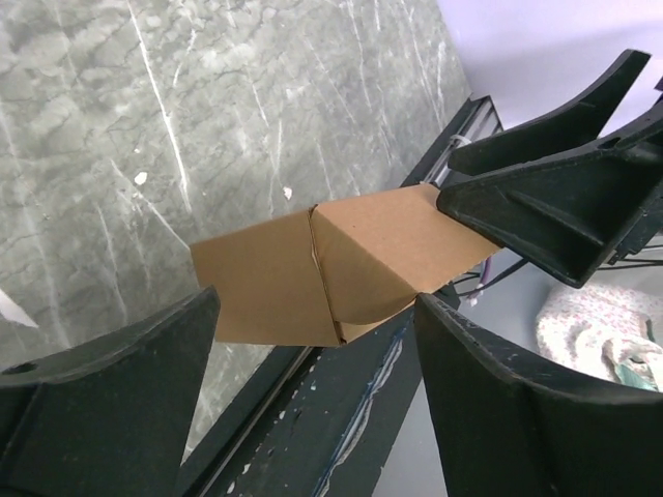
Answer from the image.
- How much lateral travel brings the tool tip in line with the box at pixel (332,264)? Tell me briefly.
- Should be 6 mm to the right.
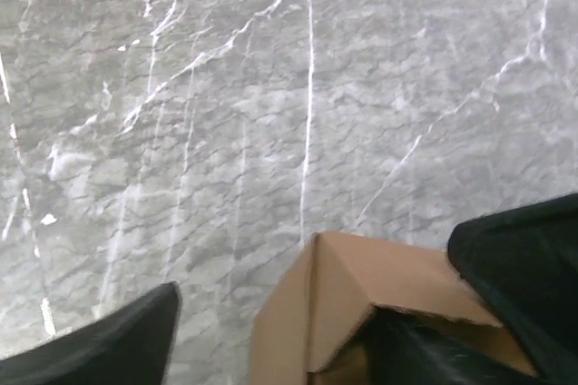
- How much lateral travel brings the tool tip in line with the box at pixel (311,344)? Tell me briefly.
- Should be 14 mm to the right.
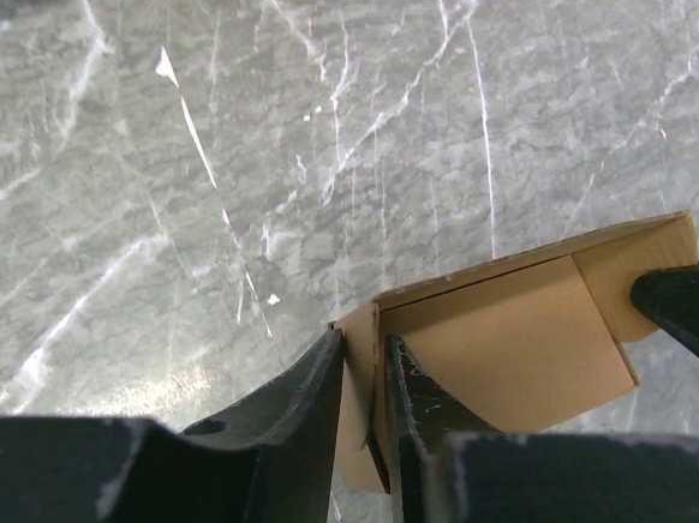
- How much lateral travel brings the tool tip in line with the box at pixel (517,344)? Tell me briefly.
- Should be 56 mm to the right.
